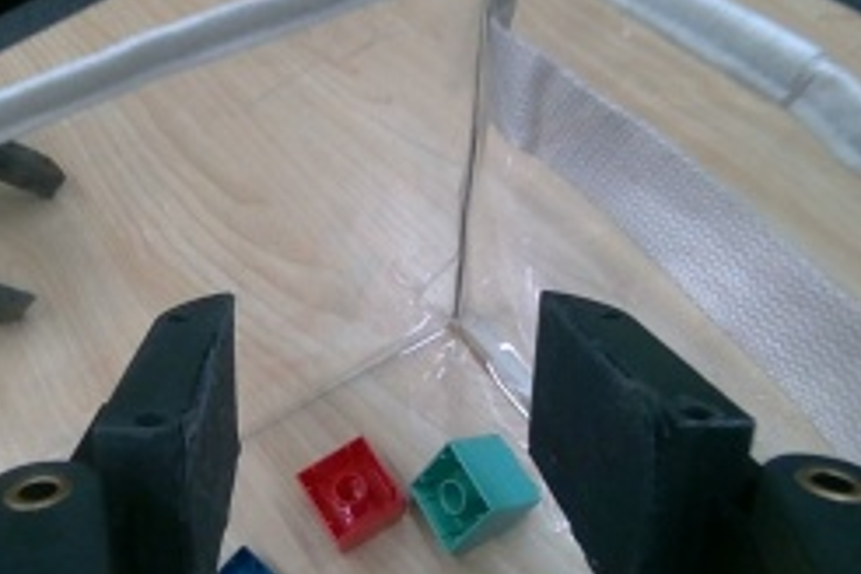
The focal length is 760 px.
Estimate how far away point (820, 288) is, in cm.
17.1
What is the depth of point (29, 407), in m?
0.350
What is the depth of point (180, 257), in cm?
38.8
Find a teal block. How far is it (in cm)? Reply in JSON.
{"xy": [474, 491], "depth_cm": 28.7}
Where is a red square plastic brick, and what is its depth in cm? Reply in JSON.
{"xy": [355, 495], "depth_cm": 29.7}
